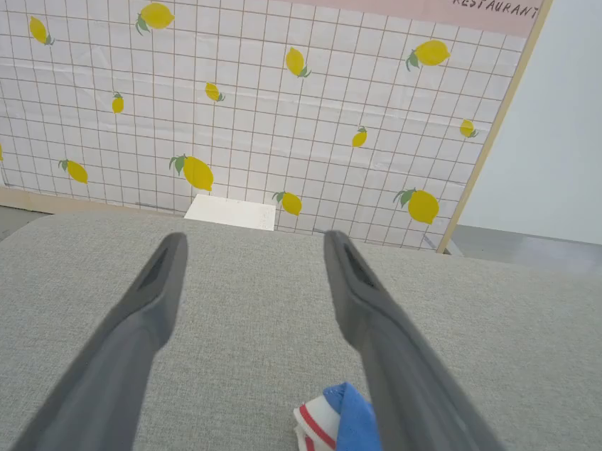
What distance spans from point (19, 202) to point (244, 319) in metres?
1.037

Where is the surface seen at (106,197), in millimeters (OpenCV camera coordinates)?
(-558, -83, 920)

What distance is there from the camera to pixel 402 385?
0.074 meters

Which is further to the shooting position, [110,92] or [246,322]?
[110,92]

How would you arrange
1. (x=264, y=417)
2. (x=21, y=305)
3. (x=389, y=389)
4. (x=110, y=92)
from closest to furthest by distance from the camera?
(x=389, y=389)
(x=264, y=417)
(x=21, y=305)
(x=110, y=92)

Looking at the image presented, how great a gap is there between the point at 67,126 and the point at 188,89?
1.148 feet

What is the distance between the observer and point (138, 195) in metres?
0.920

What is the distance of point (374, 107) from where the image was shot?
828 mm

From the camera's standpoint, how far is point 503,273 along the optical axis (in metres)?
0.443

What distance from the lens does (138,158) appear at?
863 millimetres

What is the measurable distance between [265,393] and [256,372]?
0.056 ft

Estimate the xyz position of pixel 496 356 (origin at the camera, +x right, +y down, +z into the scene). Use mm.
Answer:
(157, 106, 309)

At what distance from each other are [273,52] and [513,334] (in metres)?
0.681

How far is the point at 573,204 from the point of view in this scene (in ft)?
3.889

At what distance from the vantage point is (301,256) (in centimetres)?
39.1

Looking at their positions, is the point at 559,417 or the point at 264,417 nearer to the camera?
the point at 264,417

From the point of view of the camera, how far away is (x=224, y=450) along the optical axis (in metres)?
0.199

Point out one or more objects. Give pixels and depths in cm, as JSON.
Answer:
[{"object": "garment", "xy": [346, 437], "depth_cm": 19.8}, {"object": "lemon-patterned wall panel", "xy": [244, 102], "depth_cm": 80.4}]
